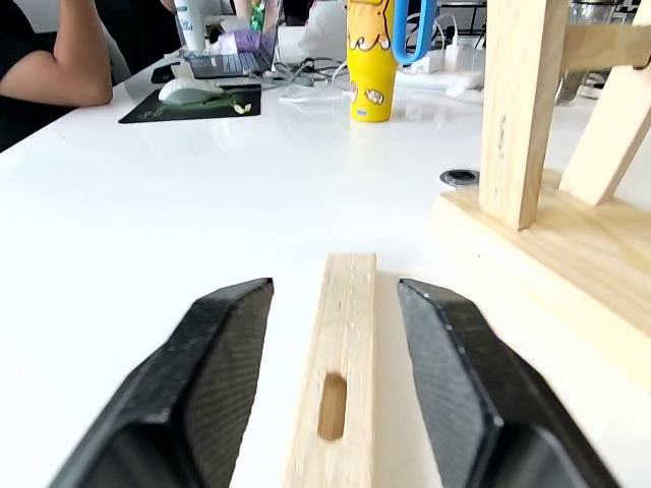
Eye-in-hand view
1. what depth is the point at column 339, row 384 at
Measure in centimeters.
about 13.9 cm
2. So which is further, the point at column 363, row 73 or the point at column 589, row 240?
the point at column 363, row 73
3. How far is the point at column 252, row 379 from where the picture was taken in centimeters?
about 8.0 cm
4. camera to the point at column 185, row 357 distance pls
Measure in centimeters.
about 5.8 cm
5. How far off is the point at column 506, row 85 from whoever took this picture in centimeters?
about 17.5 cm
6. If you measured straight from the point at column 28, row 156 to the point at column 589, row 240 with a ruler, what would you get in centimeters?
about 64.5 cm
